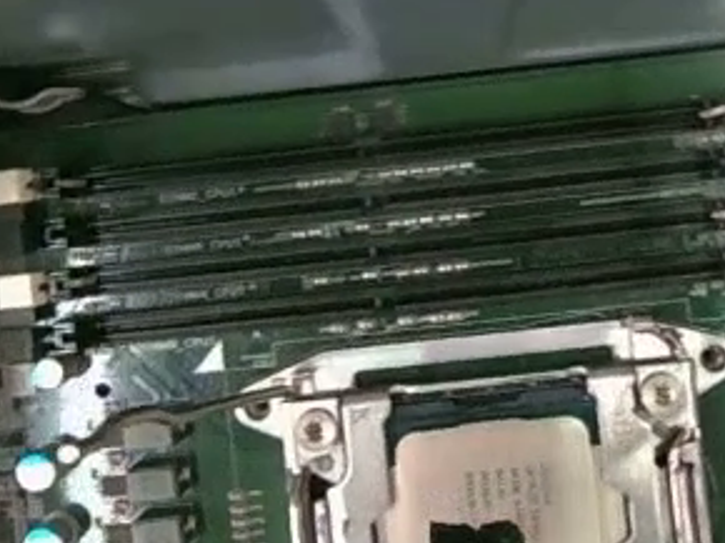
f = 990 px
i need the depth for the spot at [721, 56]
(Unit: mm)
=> 196 millimeters
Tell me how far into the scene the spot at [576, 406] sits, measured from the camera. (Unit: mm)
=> 198 millimeters
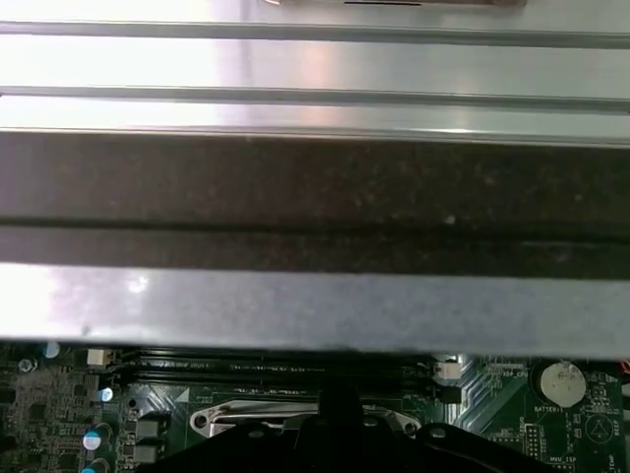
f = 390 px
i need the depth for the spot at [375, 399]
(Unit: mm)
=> 174 millimeters
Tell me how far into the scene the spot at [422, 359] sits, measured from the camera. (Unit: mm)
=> 171 millimeters
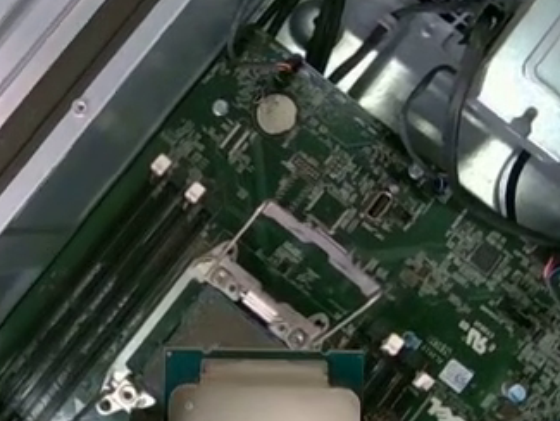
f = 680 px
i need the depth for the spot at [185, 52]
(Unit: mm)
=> 272 millimeters
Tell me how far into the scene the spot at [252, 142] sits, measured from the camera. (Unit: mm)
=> 336 millimeters
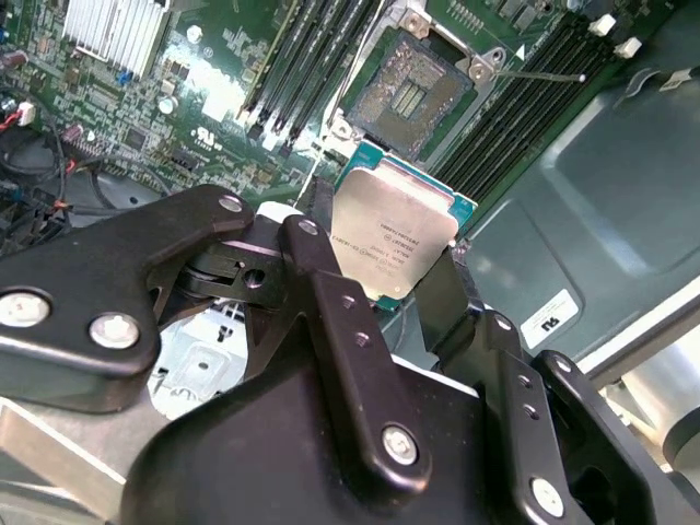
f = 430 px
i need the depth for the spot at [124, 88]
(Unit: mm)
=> 257 millimeters
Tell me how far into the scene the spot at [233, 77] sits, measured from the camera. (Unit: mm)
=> 252 millimeters
